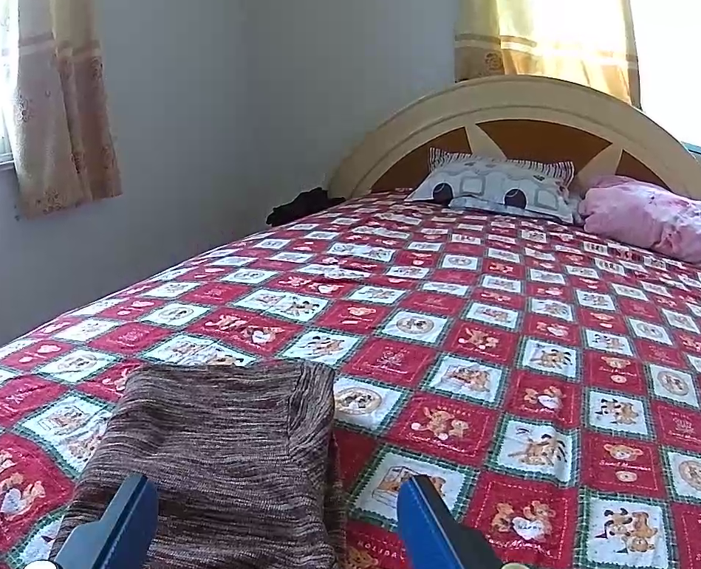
Question: So how far is the red patchwork bedspread at [566, 373] from the folded brown striped garment at [225, 474]? Give it in centimetres. Tell me briefly.
Answer: Approximately 42.5 cm.

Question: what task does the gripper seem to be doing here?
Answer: Folding a garment.

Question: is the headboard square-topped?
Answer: No, its top is arched.

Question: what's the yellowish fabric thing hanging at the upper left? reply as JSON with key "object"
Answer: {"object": "curtain"}

